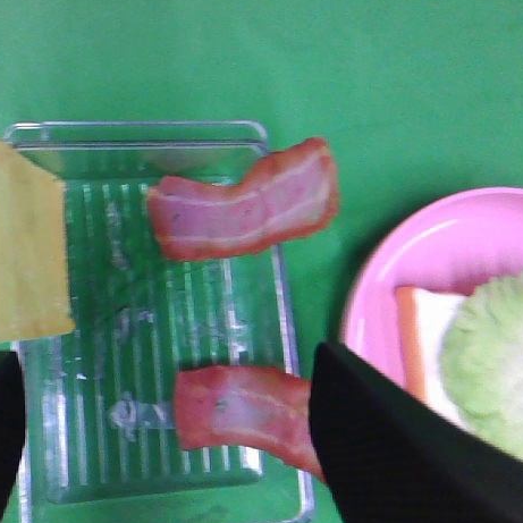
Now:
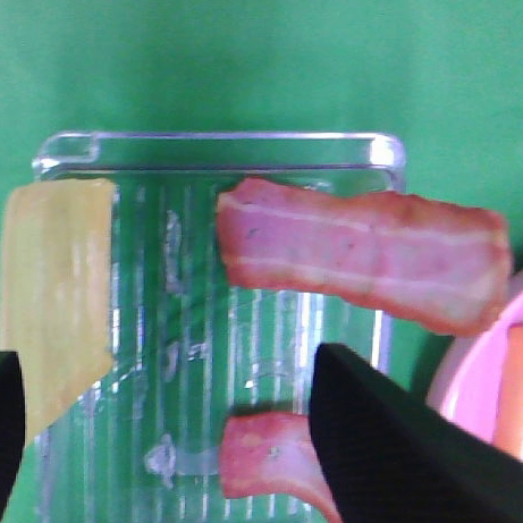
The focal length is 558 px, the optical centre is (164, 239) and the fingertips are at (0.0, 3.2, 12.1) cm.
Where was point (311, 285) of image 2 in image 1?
[226, 251]
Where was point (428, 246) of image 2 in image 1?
[289, 181]
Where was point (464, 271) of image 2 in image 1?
[312, 185]
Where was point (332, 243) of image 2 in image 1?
[236, 216]
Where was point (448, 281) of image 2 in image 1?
[306, 198]
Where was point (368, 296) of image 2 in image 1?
[264, 239]
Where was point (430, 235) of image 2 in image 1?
[289, 173]
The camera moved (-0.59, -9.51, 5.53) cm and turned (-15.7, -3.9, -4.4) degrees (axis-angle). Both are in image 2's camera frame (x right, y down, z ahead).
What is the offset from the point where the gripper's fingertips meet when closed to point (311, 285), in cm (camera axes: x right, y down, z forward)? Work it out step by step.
Same point in image 1: (226, 251)
Lens distortion: small
Corrected for the turn = (226, 251) rotated by (15.7, 3.9, 4.4) degrees = (272, 101)
Parallax in y = 101 - 285 = -184 px
Pixels from centre = 101 - 239 = -138 px
Depth = (focal length · move down - pixels from centre · move ahead) / parallax = (558 · (-9.51) - (-138) · 5.53) / (-184) = (-5306.58 - (-763.14)) / (-184) = -4543.44 / (-184) = 24.7 cm
Right of the camera = (x - centre x) · depth / focal length = (311 - 164) · 24.7 / 558 = 6.5 cm
Down from the camera = (y - centre y) · depth / focal length = (285 - 239) · 24.7 / 558 = 2.0 cm
Offset = (right, down, depth) - fingertips = (6.5, 2.0, 24.7) - (0.0, 3.2, 12.1) = (6.5, -1.2, 12.6) cm
Would the fingertips close on that exact spot? no
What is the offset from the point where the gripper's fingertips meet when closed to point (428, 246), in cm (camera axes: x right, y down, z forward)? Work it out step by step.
Same point in image 1: (289, 181)
Lens distortion: small
Corrected for the turn = (289, 181) rotated by (15.7, 3.9, 4.4) degrees = (351, 28)
Parallax in y = 28 - 246 = -218 px
Pixels from centre = 28 - 239 = -211 px
Depth = (focal length · move down - pixels from centre · move ahead) / parallax = (558 · (-9.51) - (-211) · 5.53) / (-218) = (-5306.58 - (-1166.83)) / (-218) = -4139.75 / (-218) = 19.0 cm
Right of the camera = (x - centre x) · depth / focal length = (428 - 164) · 19.0 / 558 = 9.0 cm
Down from the camera = (y - centre y) · depth / focal length = (246 - 239) · 19.0 / 558 = 0.2 cm
Offset = (right, down, depth) - fingertips = (9.0, 0.2, 19.0) - (0.0, 3.2, 12.1) = (9.0, -3.0, 6.9) cm
Would the fingertips close on that exact spot? no
